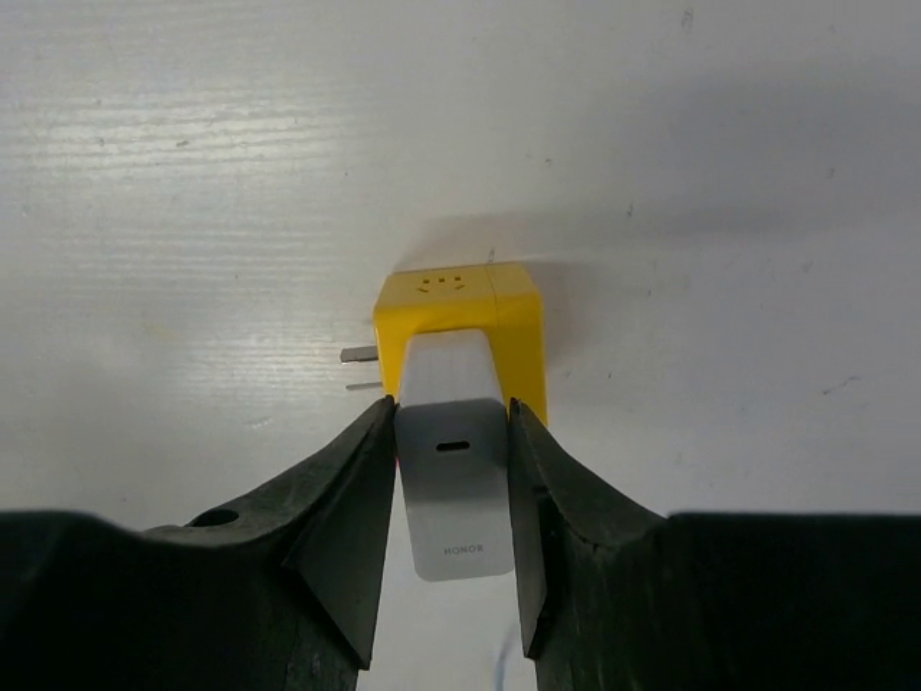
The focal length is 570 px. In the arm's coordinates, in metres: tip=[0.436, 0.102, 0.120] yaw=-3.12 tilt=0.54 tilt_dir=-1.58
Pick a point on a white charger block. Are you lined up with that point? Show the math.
White charger block: at (456, 461)
Where the gripper would land: (452, 412)
Gap right in the picture ≈ 0.001 m
Gap up in the picture ≈ -0.009 m
Picture right, in the arm's axes = (cos(yaw), sin(yaw)) = (cos(-3.12), sin(-3.12)) = (-1.000, -0.022)
Picture up, in the arm's axes = (-sin(yaw), cos(yaw)) = (0.022, -1.000)
Move = gap right · picture right + gap up · picture up = 0.001 · (-1.000, -0.022) + (-0.009) · (0.022, -1.000) = (-0.001, 0.009) m
New position = tip + move = (0.436, 0.102) + (-0.001, 0.009) = (0.435, 0.111) m
Distance to move = √((-0.001)² + 0.009²) = 0.009 m
Lined up (within 0.02 m)? 0.009 < 0.02, so yes
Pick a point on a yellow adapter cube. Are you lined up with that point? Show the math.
Yellow adapter cube: at (461, 308)
Where the gripper would land: (452, 412)
Gap right in the picture ≈ 0.001 m
Gap up in the picture ≈ 0.015 m
Picture right, in the arm's axes = (cos(yaw), sin(yaw)) = (cos(-3.12), sin(-3.12)) = (-1.000, -0.022)
Picture up, in the arm's axes = (-sin(yaw), cos(yaw)) = (0.022, -1.000)
Move = gap right · picture right + gap up · picture up = 0.001 · (-1.000, -0.022) + 0.015 · (0.022, -1.000) = (-0.001, -0.015) m
New position = tip + move = (0.436, 0.102) + (-0.001, -0.015) = (0.435, 0.087) m
Distance to move = √((-0.001)² + (-0.015)²) = 0.015 m
Lined up (within 0.02 m)? 0.015 < 0.02, so yes
